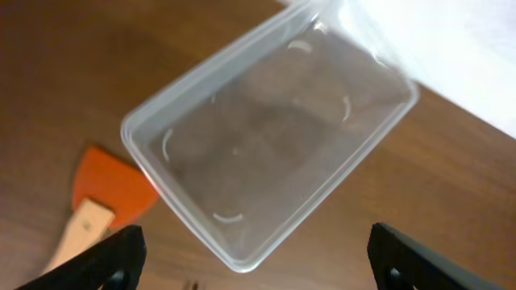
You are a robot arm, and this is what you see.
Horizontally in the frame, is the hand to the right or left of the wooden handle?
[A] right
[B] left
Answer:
A
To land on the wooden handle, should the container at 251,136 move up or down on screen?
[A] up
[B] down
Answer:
B
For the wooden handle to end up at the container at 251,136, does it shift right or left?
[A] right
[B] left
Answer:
A
